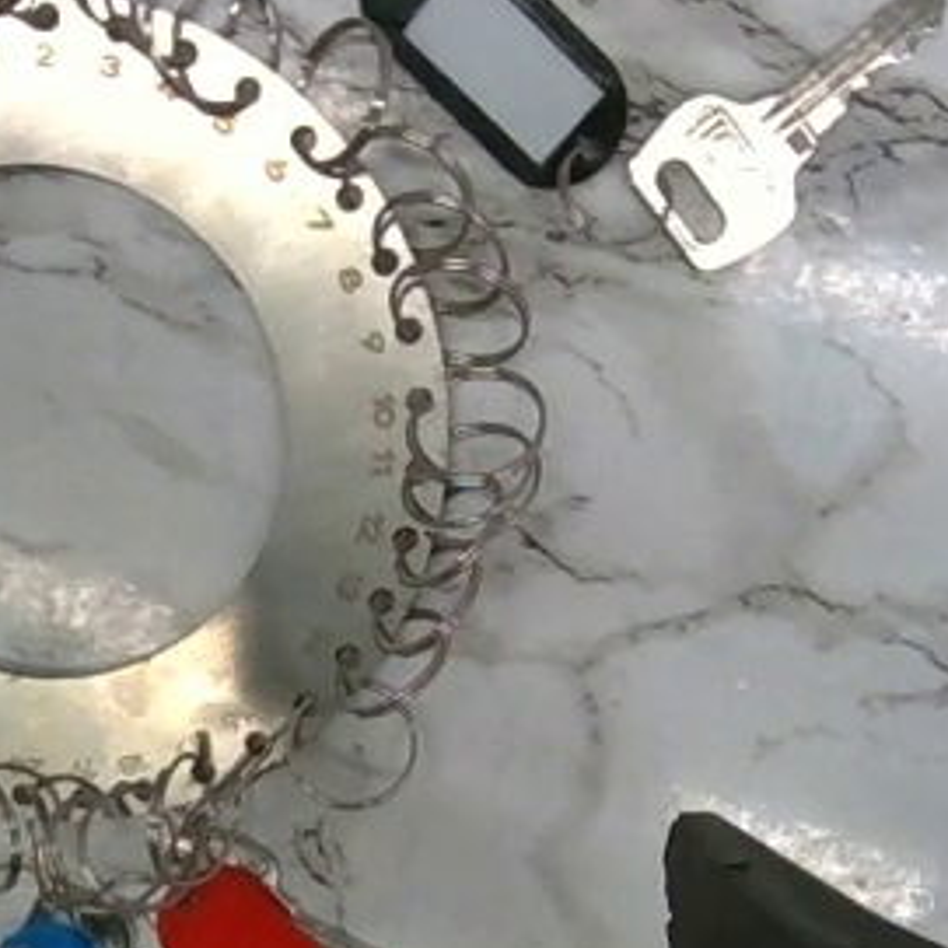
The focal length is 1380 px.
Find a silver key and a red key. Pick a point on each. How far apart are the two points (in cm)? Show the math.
Silver key: pixel (746, 152), depth ≈ 21.2 cm
Red key: pixel (232, 939), depth ≈ 25.0 cm
Difference in the image plane ≈ 15.4 cm
Depth difference = 25.0 - 21.2 = 3.8 cm
Straight-line distance = sqrt(difference in the image plane^2 + depth difference^2) = sqrt(15.4^2 + 3.8^2) = 15.9 cm
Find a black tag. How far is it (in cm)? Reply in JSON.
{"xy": [460, 12], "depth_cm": 21.1}
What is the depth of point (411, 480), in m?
0.23
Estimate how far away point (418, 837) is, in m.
0.25
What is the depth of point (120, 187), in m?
0.23
